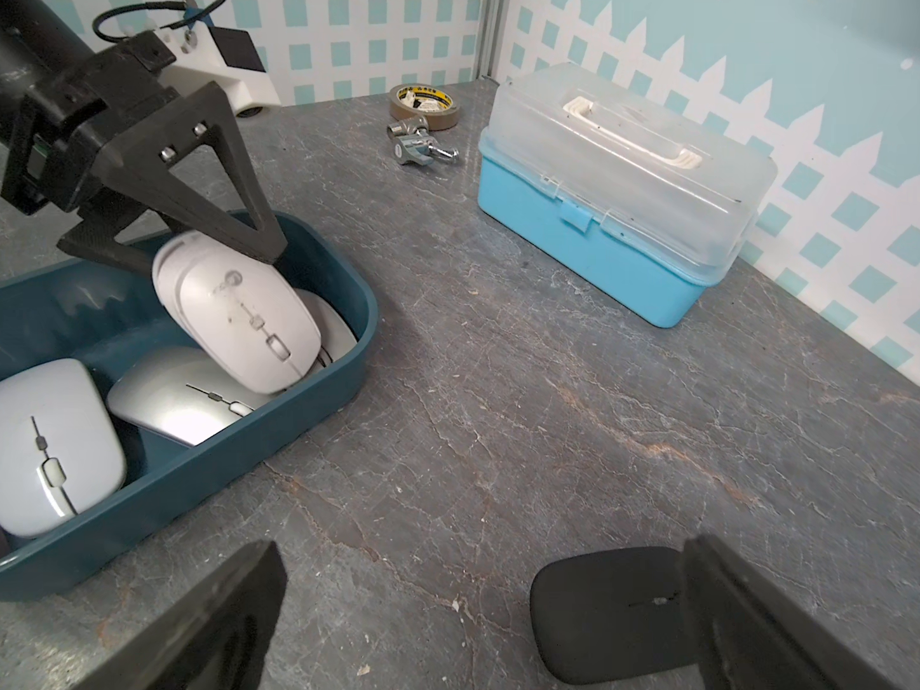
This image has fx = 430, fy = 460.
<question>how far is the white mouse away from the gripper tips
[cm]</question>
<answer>The Euclidean distance from the gripper fingertips to the white mouse is 21.1 cm.</answer>
